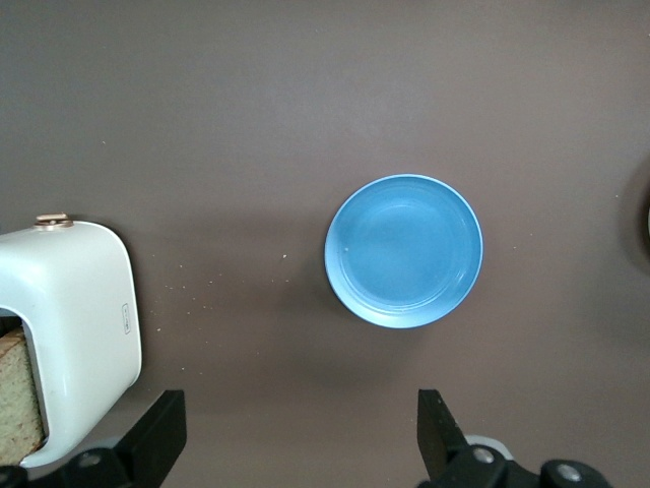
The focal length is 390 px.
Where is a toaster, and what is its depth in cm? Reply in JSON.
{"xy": [66, 275], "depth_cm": 37.6}
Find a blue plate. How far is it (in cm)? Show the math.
Position in the image: (404, 241)
Edge pixels: (325, 251), (481, 251)
Size in pixels = 481 - 325 = 156 px
Real size ≈ 19.7 cm
Depth = focal length * real size / size in pixels = 390 * 19.7 / 156 = 49.2 cm
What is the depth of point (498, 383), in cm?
56.8
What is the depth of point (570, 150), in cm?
49.7
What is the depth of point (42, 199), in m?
0.486
